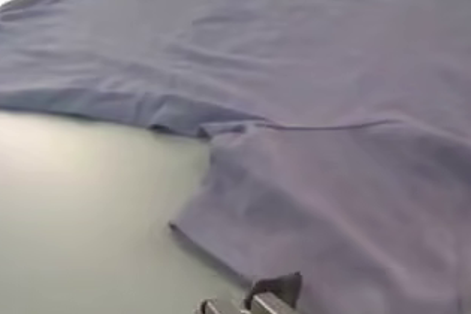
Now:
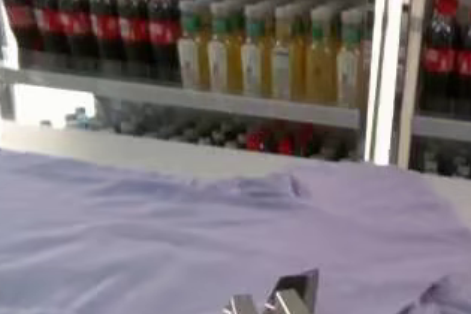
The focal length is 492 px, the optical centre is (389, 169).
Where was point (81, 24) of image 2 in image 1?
out of view
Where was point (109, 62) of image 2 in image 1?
out of view
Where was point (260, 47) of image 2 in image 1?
out of view
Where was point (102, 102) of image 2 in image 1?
out of view
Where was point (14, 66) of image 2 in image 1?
out of view
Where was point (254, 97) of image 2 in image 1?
out of view
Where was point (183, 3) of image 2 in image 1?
out of view
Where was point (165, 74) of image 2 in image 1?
out of view
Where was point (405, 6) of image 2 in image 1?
out of view
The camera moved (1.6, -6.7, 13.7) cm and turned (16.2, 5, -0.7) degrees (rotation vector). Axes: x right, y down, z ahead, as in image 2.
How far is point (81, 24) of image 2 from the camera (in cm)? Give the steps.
Match in image 1: out of view, so can't triangulate
Depth by eye ≈ 109.8 cm
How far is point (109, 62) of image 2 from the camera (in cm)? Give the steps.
Match in image 1: out of view, so can't triangulate
Depth by eye ≈ 112.6 cm
